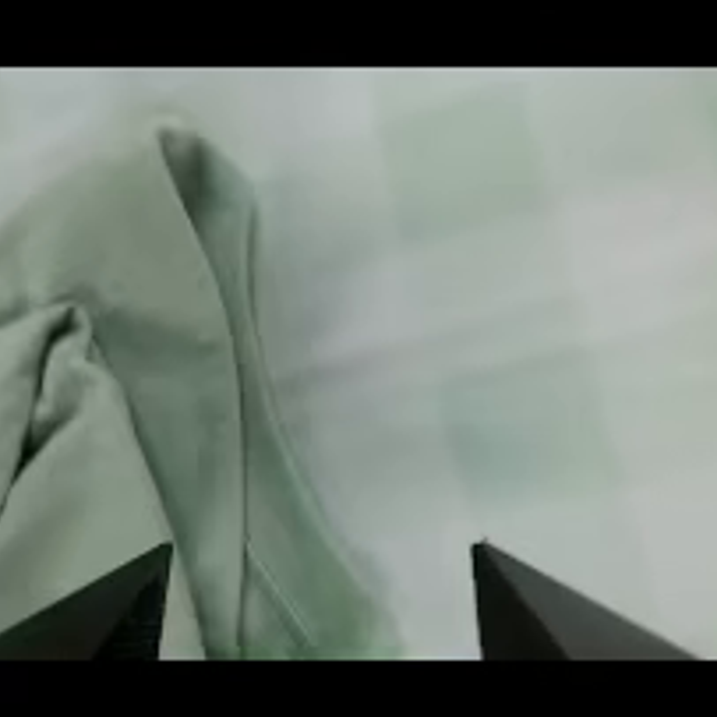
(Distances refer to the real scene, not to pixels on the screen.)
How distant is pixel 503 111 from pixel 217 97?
87 millimetres

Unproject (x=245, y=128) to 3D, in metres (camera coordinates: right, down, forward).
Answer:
(-0.034, -0.069, 0.247)

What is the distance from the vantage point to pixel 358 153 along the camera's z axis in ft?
0.78

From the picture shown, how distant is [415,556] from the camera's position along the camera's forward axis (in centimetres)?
21.9

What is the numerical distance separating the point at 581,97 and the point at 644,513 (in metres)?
0.11

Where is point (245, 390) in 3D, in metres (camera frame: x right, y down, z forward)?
(-0.034, 0.009, 0.240)

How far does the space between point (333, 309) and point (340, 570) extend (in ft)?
0.25

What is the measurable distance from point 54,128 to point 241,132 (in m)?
0.07

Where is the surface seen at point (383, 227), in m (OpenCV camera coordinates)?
(0.007, -0.036, 0.229)

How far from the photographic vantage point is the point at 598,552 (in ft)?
0.67

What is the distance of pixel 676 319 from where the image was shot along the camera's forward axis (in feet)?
0.69

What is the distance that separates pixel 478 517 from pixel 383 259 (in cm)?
7.7

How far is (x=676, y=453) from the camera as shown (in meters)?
0.21

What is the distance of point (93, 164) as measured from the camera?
0.846 ft

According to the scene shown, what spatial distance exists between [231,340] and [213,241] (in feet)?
0.10

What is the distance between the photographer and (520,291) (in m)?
0.22

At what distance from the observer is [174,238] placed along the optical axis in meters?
0.25

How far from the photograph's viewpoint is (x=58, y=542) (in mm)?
250
